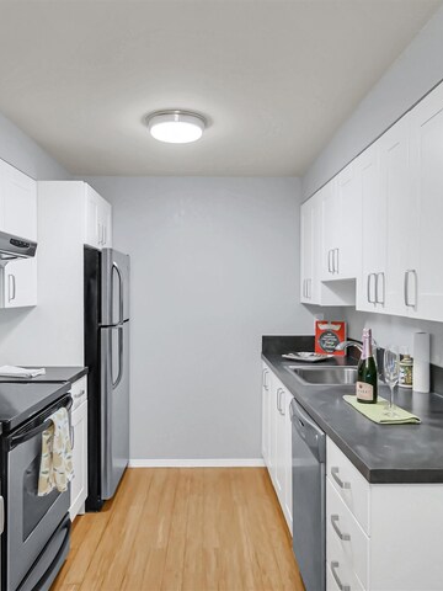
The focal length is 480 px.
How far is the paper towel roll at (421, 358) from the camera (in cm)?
235.7
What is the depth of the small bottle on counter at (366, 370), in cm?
210.5
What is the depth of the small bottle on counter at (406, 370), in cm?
251.2
